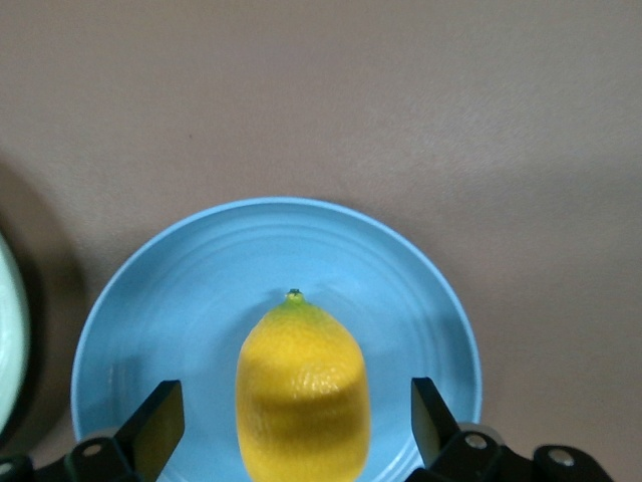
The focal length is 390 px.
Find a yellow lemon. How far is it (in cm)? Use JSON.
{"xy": [301, 388], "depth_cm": 14.6}
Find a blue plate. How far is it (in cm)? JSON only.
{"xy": [150, 311], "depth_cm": 18.4}
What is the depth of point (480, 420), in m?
0.21
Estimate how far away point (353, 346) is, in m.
0.17
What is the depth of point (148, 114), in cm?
19.2
